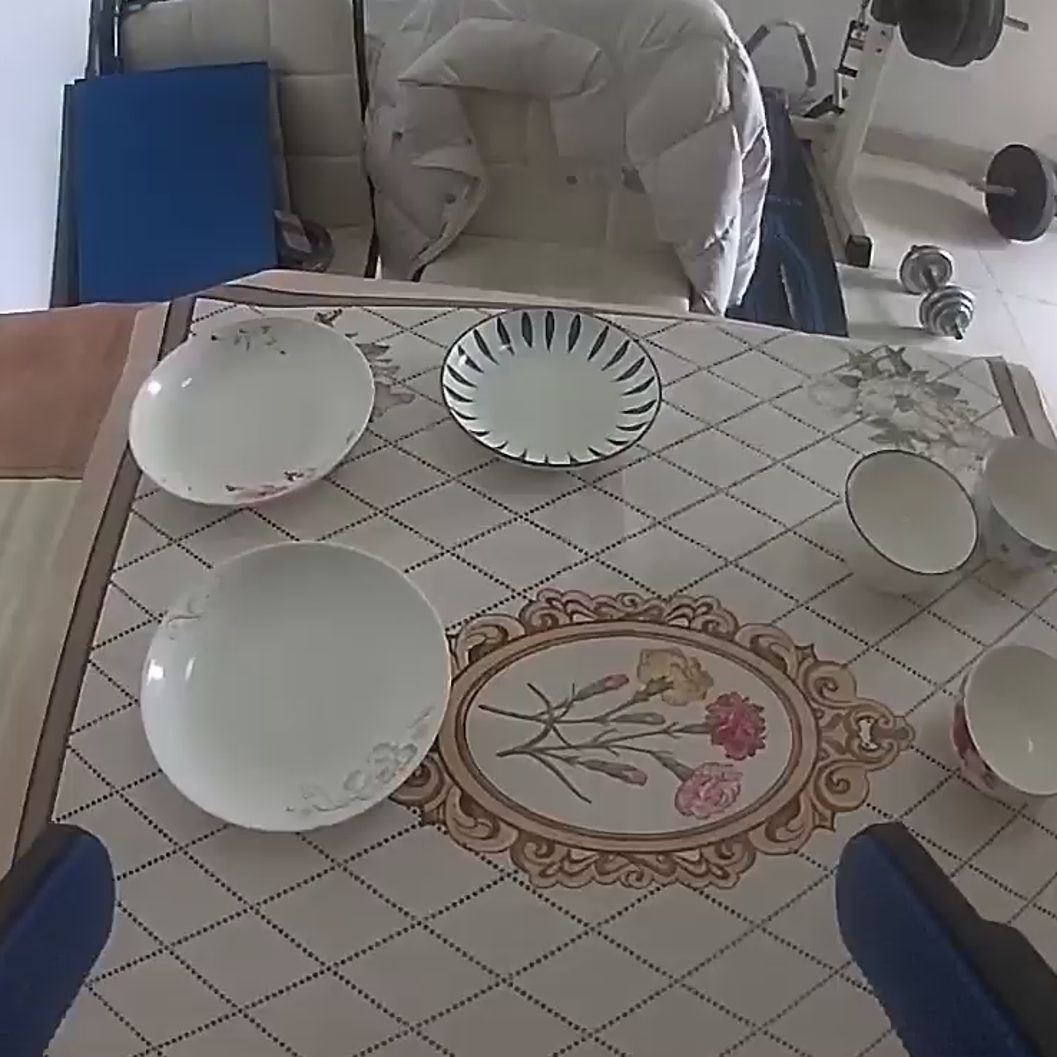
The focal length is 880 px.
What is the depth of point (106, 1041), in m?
0.450
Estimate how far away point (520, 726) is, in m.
0.567
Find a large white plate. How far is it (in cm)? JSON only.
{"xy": [295, 686], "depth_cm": 58.2}
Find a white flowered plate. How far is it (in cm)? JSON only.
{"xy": [534, 383], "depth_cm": 72.6}
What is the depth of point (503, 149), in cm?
115.4
